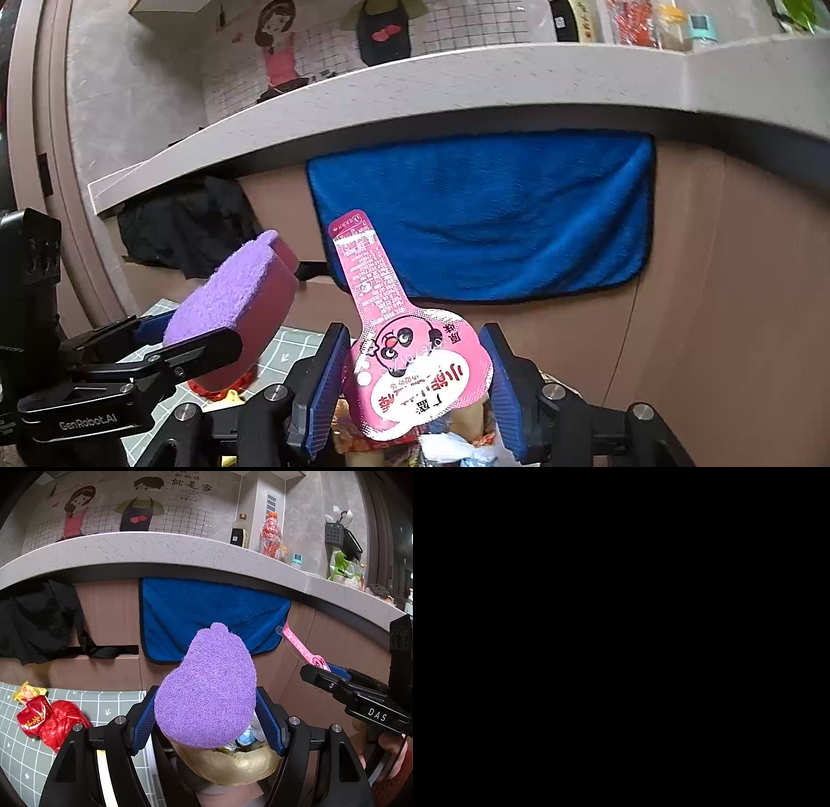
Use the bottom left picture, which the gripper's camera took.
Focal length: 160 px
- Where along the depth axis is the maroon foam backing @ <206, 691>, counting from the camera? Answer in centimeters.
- Close to 10 centimeters.
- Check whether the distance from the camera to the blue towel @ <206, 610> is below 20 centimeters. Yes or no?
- No.
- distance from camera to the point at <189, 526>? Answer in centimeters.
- It's 66 centimeters away.
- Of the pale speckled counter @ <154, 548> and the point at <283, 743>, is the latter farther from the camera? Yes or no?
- No.
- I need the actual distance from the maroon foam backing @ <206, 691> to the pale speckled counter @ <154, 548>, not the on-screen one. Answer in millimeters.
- Roughly 228 millimeters in a straight line.
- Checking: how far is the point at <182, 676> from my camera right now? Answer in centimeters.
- It's about 10 centimeters away.
